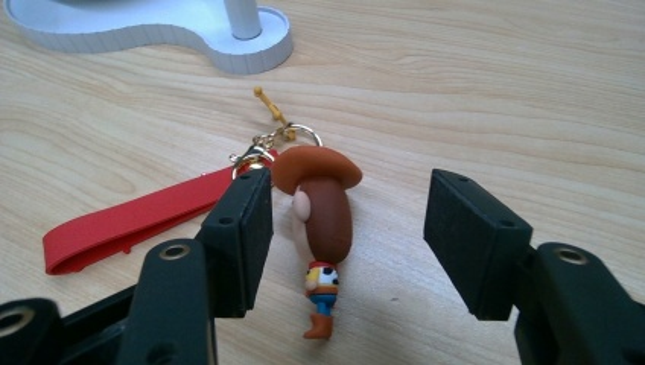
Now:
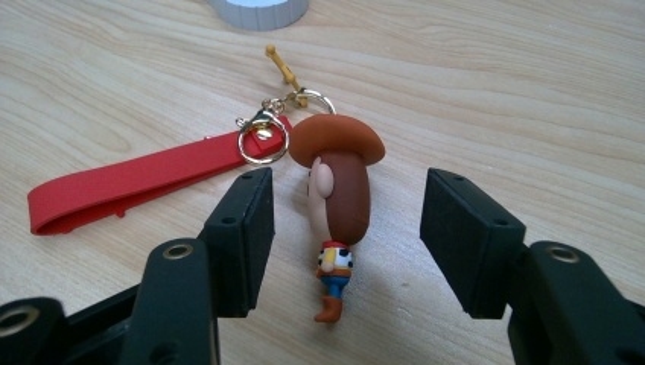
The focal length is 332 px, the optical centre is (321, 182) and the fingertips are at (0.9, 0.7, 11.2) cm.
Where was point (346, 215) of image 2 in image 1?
[327, 236]
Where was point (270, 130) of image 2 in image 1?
[261, 163]
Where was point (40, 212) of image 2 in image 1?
[54, 253]
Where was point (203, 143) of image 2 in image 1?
[200, 179]
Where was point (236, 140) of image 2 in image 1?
[230, 175]
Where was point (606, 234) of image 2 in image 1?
[586, 238]
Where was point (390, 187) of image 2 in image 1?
[375, 208]
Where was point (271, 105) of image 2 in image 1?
[261, 140]
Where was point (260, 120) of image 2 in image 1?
[252, 155]
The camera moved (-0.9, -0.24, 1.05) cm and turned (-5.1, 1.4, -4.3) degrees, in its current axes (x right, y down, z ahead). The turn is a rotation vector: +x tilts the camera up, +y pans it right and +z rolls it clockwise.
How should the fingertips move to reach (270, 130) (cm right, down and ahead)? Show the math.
Same point in image 1: (261, 163)
Lens distortion: small
With the camera's turn undone = (261, 163) rotated by (5.1, -1.4, 4.3) degrees = (255, 128)
Shift in x = 255 − 270 = -15 px
Pixels from centre = 255 − 321 = -66 px
Depth = (focal length × move right − pixels from centre × move ahead) / shift = (332 × (-0.9) − (-66) × 1.05) / (-15) = (-298.8 − (-69.3)) / (-15) = -229.5 / (-15) = 15.3 cm
Right of the camera = (x − centre x) × depth / focal length = (270 − 321) × 15.3 / 332 = -2.4 cm
Down from the camera = (y − centre y) × depth / focal length = (130 − 182) × 15.3 / 332 = -2.4 cm
Offset = (right, down, depth) − fingertips = (-2.4, -2.4, 15.3) − (0.9, 0.7, 11.2) = (-3.3, -3.1, 4.1) cm
If I closed now, would that point be between the fingertips? no
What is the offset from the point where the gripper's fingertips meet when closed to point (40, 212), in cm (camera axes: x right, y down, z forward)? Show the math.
Same point in image 1: (54, 253)
Lens distortion: small
With the camera's turn undone = (54, 253) rotated by (5.1, -1.4, 4.3) degrees = (40, 203)
Shift in y = 203 − 212 = -9 px, too small to triangulate
Depth by eye ≈ 12.1 cm
Right of the camera ≈ -10.4 cm
Down from the camera ≈ 1.1 cm
Offset = (right, down, depth) − fingertips = (-10.4, 1.1, 12.1) − (0.9, 0.7, 11.2) = (-11.3, 0.4, 0.9) cm
If I closed now, would that point be between the fingertips? no
